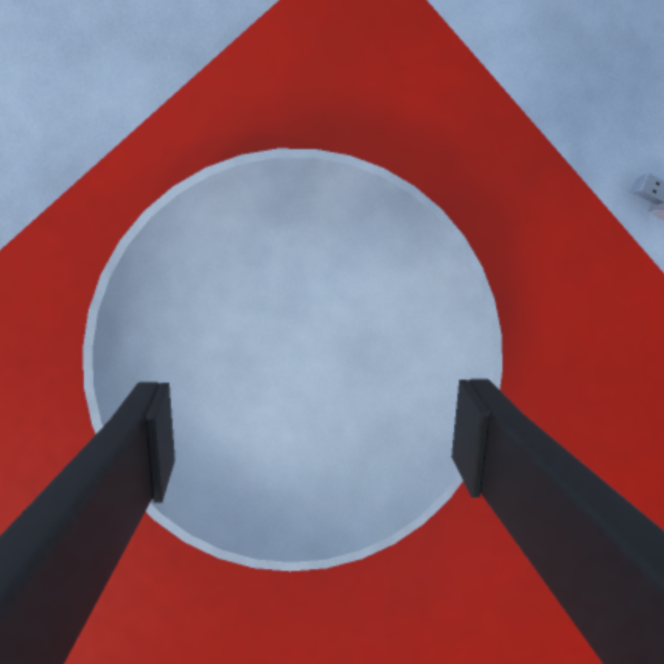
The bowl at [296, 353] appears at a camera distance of 234 millimeters.
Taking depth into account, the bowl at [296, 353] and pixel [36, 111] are 135 millimeters apart.
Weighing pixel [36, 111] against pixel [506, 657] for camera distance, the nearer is pixel [36, 111].
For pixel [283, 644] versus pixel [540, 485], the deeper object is pixel [283, 644].
